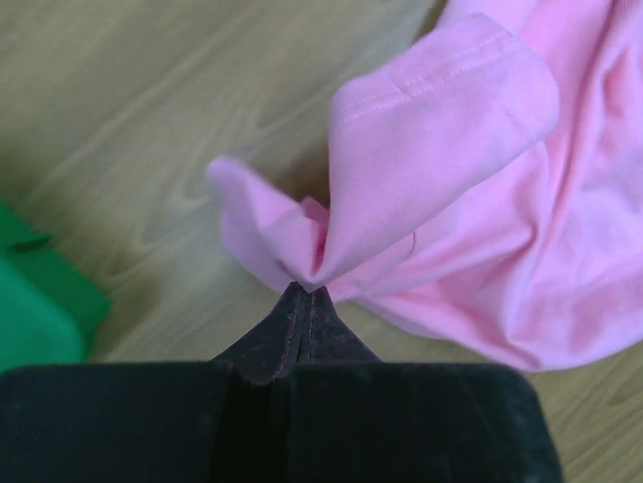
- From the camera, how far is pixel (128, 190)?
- 22.1 centimeters
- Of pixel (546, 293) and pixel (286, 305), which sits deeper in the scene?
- Pixel (546, 293)
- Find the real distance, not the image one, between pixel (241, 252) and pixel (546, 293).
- 17.9 centimeters
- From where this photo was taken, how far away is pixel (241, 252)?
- 20.7 centimeters
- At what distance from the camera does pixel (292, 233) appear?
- 15.8 centimeters
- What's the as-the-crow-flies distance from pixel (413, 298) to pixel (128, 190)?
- 17.4 centimeters
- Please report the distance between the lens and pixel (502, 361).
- 23.1 centimeters
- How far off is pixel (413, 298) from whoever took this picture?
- 22.8 centimeters
